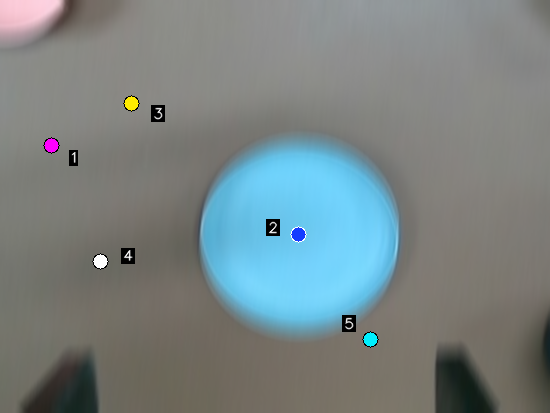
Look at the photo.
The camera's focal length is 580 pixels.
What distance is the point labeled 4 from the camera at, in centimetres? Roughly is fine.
63
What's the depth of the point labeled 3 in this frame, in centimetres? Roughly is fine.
58
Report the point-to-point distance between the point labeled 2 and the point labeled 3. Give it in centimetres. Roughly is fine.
22
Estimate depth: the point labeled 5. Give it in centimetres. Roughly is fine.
63
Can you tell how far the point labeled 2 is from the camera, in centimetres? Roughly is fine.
61
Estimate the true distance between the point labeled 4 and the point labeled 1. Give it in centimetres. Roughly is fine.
13
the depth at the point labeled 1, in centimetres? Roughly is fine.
60
